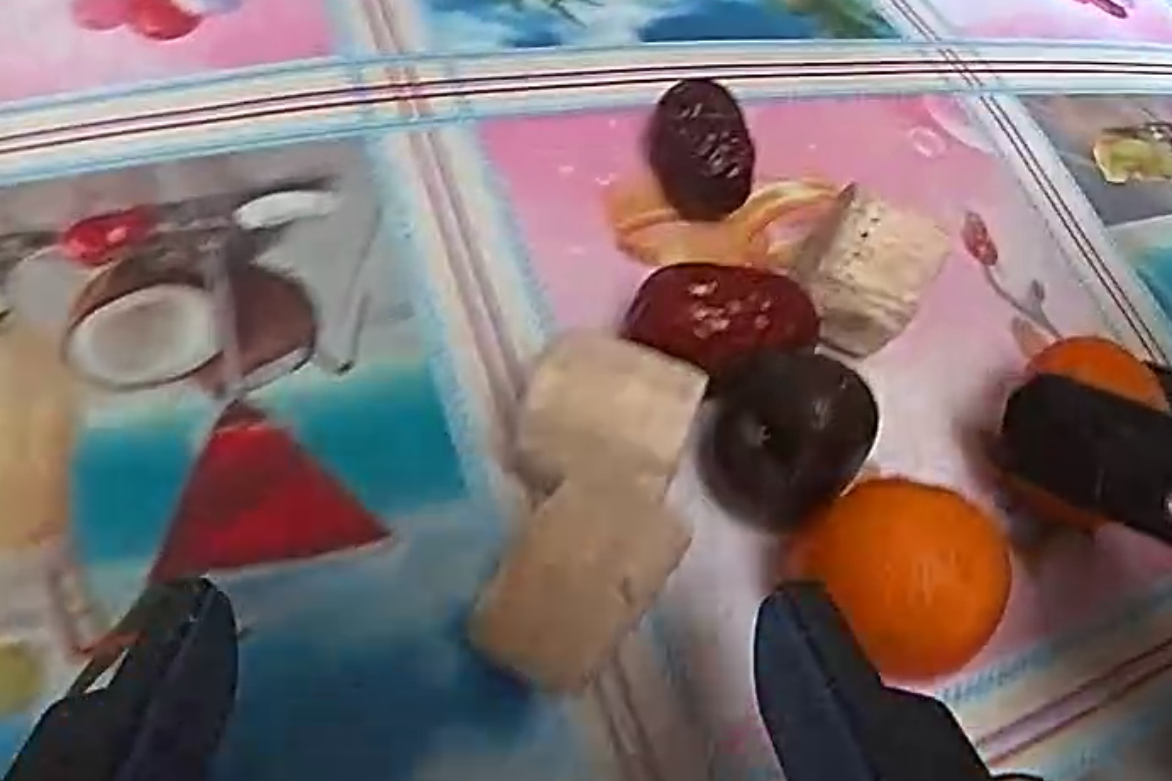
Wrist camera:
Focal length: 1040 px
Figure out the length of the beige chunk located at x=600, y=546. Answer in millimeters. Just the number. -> 30
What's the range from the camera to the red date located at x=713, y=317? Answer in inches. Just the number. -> 6.3
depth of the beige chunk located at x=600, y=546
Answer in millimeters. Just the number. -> 126
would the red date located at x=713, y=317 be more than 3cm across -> no
